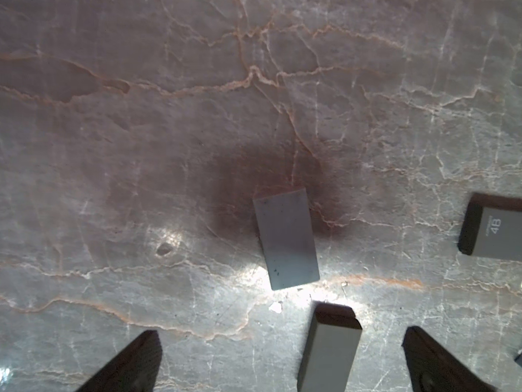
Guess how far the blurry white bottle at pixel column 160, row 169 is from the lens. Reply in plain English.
There isn't a blurry white bottle in this view.
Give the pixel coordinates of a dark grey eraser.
column 328, row 358
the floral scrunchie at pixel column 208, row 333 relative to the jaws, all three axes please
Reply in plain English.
I'd need a view that shows the floral scrunchie, and this one doesn't.
